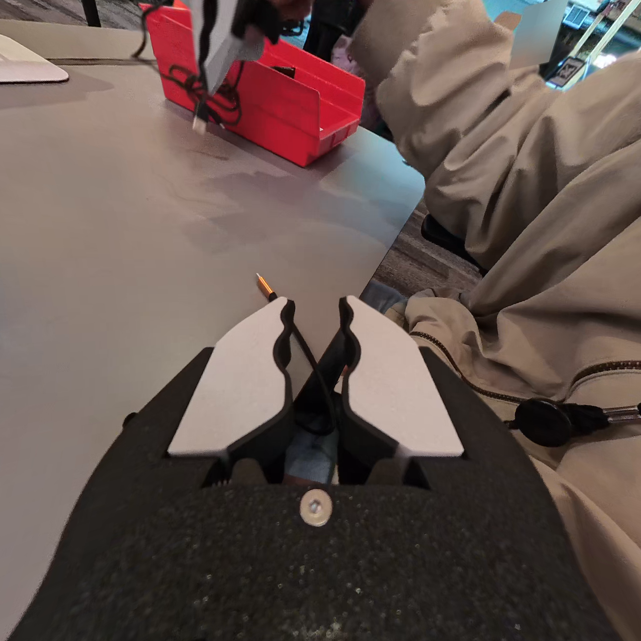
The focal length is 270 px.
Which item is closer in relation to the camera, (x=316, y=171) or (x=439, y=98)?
(x=439, y=98)

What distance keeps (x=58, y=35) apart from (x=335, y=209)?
60.1 centimetres

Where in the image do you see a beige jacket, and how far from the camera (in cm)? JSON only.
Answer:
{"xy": [520, 208], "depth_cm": 31.0}

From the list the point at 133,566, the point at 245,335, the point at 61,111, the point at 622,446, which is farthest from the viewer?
the point at 61,111

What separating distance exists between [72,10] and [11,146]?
4.046m

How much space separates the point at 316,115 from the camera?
371 mm

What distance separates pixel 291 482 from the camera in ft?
0.596

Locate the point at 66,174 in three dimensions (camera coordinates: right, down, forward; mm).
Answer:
(-261, -150, 277)

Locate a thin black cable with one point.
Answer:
(312, 361)

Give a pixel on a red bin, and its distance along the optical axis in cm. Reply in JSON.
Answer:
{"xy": [277, 114], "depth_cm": 39.1}

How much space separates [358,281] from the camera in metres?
0.308

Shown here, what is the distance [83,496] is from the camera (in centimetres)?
5.4

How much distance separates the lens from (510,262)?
303mm

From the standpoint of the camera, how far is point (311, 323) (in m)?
0.252

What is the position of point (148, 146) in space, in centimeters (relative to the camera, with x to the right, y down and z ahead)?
(-22.5, -22.7, 35.0)

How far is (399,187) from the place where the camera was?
0.502 metres

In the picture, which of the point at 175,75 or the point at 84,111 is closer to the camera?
the point at 84,111

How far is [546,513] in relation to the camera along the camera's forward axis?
0.169ft

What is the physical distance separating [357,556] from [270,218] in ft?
1.108

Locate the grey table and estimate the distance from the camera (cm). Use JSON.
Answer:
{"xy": [104, 225], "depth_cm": 25.1}

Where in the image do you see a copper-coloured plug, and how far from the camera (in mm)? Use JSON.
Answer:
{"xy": [264, 287], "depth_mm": 248}

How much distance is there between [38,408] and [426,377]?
212mm
